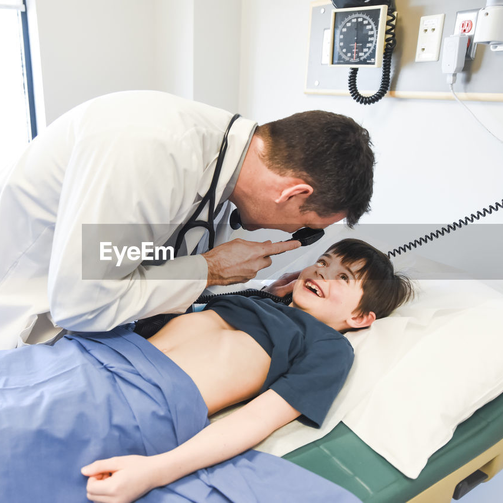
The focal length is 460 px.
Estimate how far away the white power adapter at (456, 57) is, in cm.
127.5
